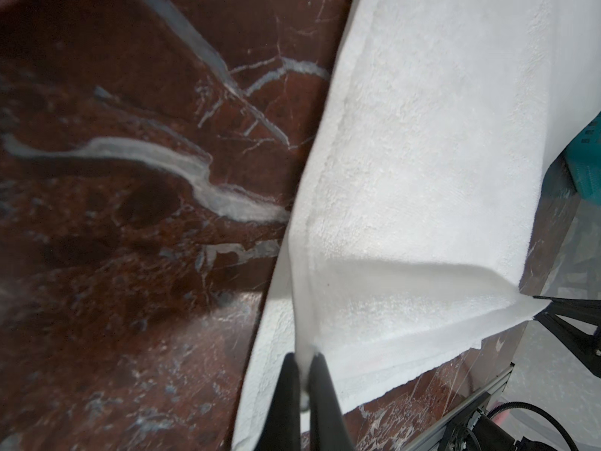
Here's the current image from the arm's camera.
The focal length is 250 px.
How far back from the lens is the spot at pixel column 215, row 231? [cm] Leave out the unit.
9.6
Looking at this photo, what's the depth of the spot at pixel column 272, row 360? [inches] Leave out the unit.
5.1
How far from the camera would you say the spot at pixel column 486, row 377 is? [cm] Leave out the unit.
49.1
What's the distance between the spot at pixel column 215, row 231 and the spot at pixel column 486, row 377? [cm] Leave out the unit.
62.9
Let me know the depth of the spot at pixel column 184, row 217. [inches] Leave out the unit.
3.5
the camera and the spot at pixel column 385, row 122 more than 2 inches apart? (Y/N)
Y
